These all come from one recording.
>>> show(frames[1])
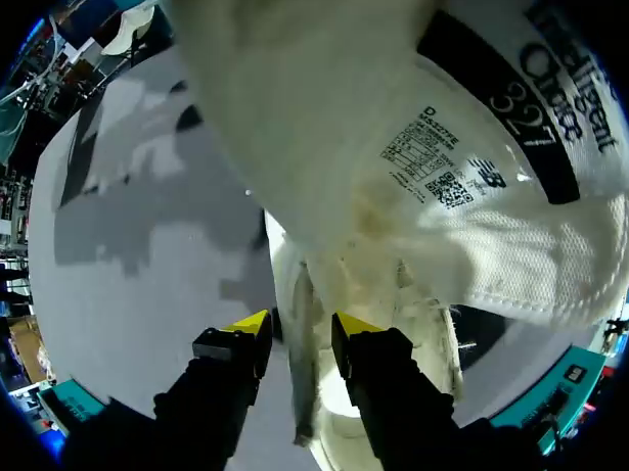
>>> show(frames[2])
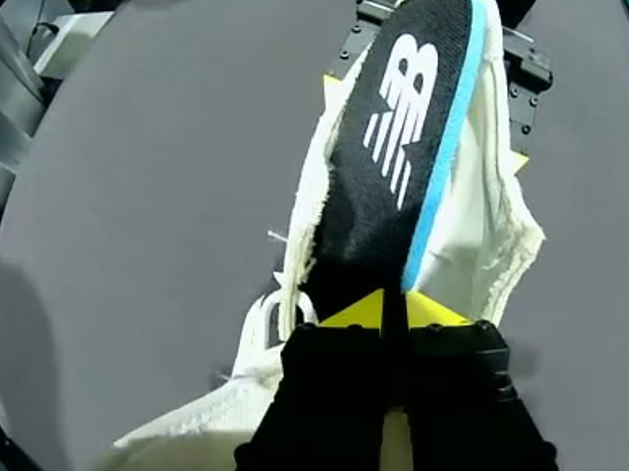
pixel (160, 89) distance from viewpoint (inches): 9.8
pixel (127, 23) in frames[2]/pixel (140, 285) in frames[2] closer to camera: pixel (140, 285) in frames[2]
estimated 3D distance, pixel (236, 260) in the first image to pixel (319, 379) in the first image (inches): 4.5
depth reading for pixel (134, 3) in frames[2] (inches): 11.5
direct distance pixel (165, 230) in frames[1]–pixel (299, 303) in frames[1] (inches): 5.4
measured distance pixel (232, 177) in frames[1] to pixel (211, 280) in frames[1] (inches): 3.5
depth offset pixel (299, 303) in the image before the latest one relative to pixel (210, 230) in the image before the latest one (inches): -0.9
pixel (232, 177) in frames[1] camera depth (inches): 6.6
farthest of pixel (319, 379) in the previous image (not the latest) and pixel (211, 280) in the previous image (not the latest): pixel (211, 280) in the previous image (not the latest)
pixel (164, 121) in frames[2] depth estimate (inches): 9.4
